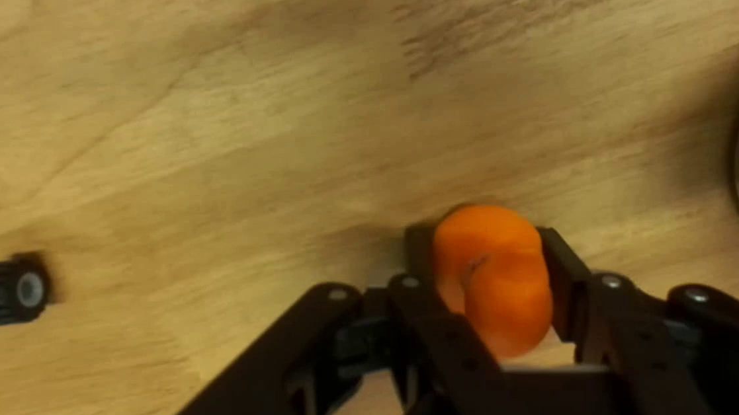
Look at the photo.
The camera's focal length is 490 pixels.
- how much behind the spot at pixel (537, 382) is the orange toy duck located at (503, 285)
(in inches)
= 1.7
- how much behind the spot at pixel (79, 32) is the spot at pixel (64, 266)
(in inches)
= 1.0
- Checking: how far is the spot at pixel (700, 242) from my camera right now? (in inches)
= 6.6
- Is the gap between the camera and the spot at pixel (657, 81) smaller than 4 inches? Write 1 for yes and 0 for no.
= 0
